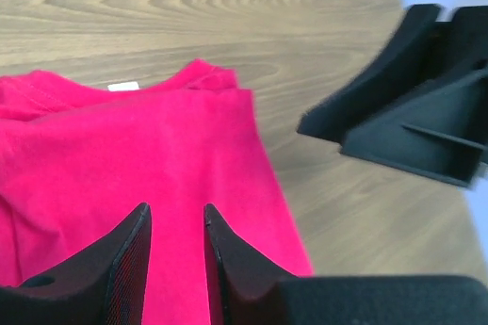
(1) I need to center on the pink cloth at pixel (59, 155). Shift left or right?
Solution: Left
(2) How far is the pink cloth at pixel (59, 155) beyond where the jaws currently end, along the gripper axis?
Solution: 0.080 m
